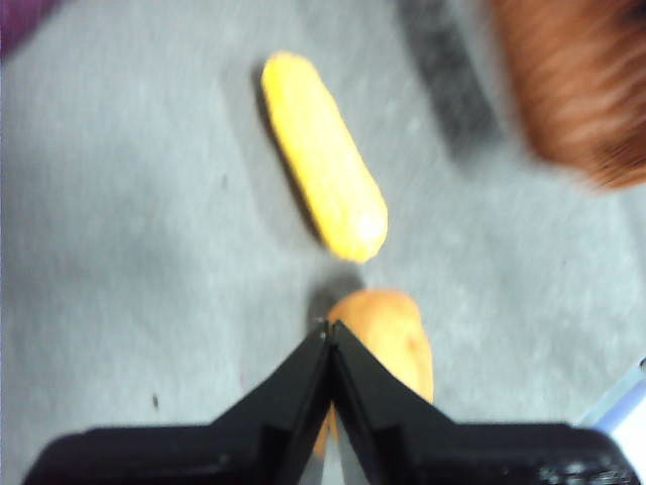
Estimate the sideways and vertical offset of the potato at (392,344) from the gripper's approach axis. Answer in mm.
You'd move 31 millimeters right and 57 millimeters down.

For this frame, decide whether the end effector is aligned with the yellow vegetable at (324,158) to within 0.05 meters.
yes

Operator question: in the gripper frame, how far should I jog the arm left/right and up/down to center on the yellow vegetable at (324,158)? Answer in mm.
Shift 3 millimeters left and 25 millimeters up.

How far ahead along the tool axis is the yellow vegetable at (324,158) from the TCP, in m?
Looks like 0.15 meters.

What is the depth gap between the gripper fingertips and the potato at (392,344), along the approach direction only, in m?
Close to 0.08 meters.

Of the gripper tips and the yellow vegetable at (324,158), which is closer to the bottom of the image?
The gripper tips are closer to the bottom edge than the yellow vegetable at (324,158).

